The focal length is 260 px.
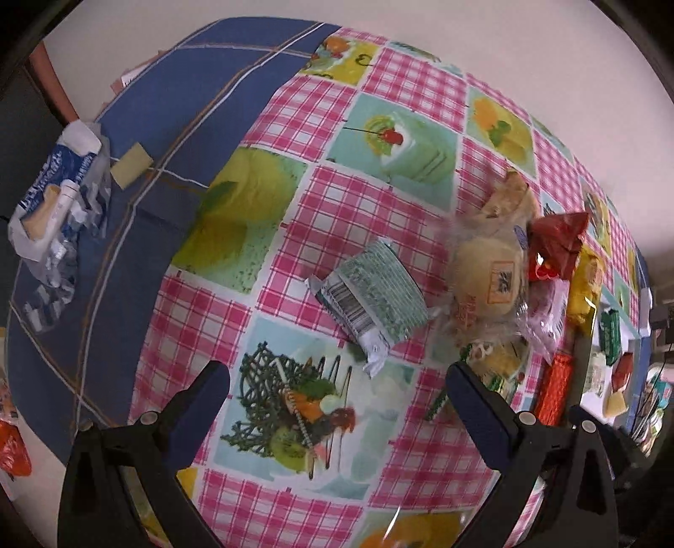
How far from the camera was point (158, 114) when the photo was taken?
0.601ft

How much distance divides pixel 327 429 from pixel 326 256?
0.120m

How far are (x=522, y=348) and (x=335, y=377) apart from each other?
17.9cm

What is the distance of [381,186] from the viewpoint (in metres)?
0.197

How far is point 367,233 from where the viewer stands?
0.614ft

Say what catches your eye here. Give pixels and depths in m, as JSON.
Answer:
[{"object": "round bun", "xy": [487, 278], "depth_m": 0.146}, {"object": "small yellow block", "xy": [132, 165], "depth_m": 0.160}, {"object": "pale green striped packet", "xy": [373, 304], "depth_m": 0.151}, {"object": "red bag", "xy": [556, 249], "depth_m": 0.143}]

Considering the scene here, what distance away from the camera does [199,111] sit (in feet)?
0.622

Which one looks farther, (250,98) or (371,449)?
(250,98)

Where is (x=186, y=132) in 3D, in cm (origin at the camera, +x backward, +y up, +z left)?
(-18.3, 15.0, 14.3)

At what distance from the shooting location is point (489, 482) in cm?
16.5

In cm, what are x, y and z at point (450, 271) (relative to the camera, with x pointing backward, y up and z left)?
(-19.3, 1.5, -9.2)

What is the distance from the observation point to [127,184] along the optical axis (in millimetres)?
163

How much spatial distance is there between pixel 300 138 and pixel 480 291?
186 millimetres

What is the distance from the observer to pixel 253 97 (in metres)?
0.199

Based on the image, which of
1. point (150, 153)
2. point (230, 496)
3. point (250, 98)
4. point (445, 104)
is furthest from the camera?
point (445, 104)

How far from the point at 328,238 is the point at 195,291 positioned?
0.332ft

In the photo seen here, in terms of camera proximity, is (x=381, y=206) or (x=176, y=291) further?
(x=381, y=206)

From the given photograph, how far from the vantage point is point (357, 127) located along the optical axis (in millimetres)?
205
